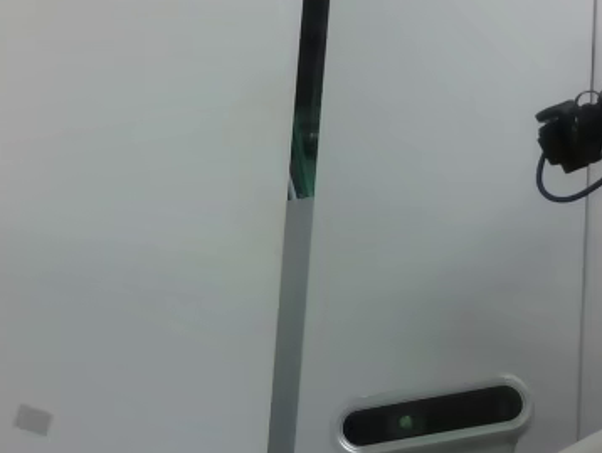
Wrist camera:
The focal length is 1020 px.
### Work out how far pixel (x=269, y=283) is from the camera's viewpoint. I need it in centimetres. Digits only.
89.3

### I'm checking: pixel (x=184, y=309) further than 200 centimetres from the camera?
no

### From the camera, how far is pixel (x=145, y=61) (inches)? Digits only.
36.2

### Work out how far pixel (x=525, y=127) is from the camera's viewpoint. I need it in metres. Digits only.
1.579

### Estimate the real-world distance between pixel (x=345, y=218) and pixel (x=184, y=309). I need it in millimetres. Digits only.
681

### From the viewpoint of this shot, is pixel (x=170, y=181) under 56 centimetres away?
no

